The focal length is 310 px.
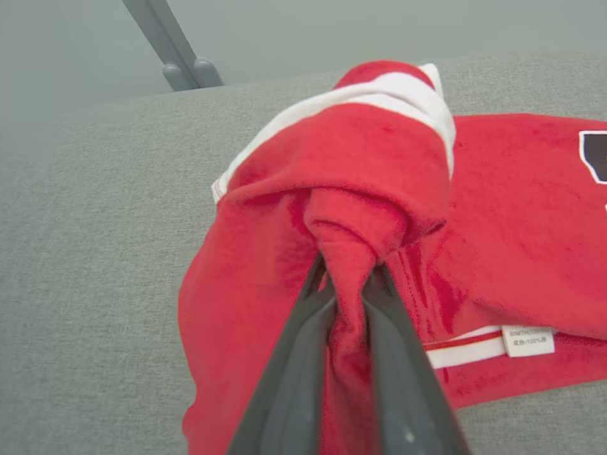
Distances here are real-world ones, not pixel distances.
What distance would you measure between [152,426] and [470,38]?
671 millimetres

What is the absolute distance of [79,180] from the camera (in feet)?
1.00

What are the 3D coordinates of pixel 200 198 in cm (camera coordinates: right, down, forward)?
(-8.1, -2.3, 25.9)

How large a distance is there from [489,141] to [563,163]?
0.05 m

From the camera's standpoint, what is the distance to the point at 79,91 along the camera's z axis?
0.71 m

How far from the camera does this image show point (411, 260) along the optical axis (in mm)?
165

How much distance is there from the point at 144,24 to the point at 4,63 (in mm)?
339

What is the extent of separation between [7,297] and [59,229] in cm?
6.2

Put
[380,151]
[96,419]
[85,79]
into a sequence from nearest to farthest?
[380,151] < [96,419] < [85,79]

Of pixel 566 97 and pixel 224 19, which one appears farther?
pixel 224 19

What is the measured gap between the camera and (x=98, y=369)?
20.9cm

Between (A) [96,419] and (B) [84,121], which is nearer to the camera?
(A) [96,419]

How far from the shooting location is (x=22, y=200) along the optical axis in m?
0.31

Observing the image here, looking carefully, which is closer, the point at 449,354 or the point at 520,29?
the point at 449,354

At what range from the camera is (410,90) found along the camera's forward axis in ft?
0.34

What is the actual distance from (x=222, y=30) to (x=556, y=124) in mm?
558

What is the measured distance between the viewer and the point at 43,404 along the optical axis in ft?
0.68

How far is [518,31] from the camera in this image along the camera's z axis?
0.49 metres

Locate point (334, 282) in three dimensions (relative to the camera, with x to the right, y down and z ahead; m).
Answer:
(0.008, 0.014, 0.081)

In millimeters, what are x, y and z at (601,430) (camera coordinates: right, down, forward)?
(151, 104, 137)

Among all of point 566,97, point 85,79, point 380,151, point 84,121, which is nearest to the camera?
point 380,151

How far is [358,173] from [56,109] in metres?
0.92

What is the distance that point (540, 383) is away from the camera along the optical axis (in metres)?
0.15
